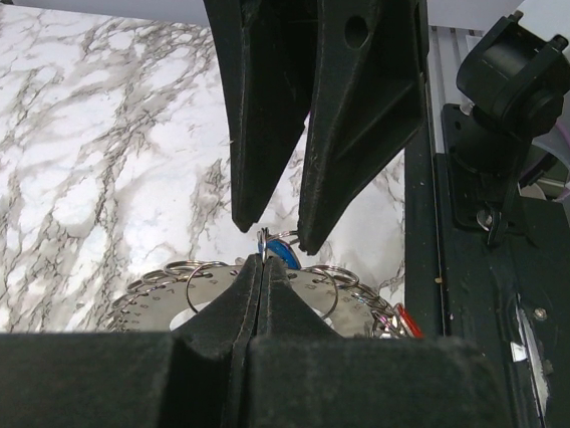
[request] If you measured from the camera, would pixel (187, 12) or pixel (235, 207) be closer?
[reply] pixel (235, 207)
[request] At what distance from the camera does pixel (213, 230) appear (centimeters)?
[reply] 38.5
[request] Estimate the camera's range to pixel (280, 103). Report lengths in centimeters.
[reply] 17.2
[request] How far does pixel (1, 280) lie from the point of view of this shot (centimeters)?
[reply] 34.6
